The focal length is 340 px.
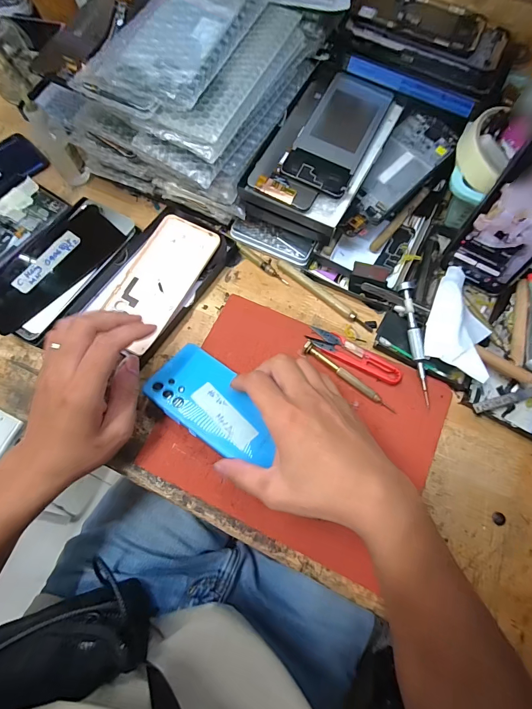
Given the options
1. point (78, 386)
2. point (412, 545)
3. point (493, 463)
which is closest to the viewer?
point (412, 545)

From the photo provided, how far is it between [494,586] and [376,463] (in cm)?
17.5

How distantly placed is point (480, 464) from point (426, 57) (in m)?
0.397

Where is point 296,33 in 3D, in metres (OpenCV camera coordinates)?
(0.029, -0.304, 0.325)

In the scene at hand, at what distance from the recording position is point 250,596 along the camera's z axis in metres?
0.433

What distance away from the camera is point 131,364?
0.997 feet

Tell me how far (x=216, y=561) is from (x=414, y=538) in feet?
0.968

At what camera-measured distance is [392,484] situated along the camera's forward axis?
9.12 inches

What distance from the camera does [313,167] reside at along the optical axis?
0.340m

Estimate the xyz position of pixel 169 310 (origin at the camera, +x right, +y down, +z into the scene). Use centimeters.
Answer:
(-10.6, -4.9, 37.5)

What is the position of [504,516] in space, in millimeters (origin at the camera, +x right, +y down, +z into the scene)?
(215, 146, 307)

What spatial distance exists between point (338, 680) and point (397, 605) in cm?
27.2

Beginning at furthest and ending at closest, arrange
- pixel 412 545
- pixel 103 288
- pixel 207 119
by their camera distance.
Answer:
pixel 103 288 → pixel 207 119 → pixel 412 545

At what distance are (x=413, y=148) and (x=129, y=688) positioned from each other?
568mm

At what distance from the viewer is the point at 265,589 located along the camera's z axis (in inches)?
17.24

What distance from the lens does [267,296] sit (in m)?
0.384

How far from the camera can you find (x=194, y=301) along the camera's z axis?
0.379m

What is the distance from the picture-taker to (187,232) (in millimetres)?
397

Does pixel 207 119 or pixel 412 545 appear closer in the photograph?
pixel 412 545

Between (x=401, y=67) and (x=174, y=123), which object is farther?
(x=401, y=67)

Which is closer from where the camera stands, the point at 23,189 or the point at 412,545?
the point at 412,545

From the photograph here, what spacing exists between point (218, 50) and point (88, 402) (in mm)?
303

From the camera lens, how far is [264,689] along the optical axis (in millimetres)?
290
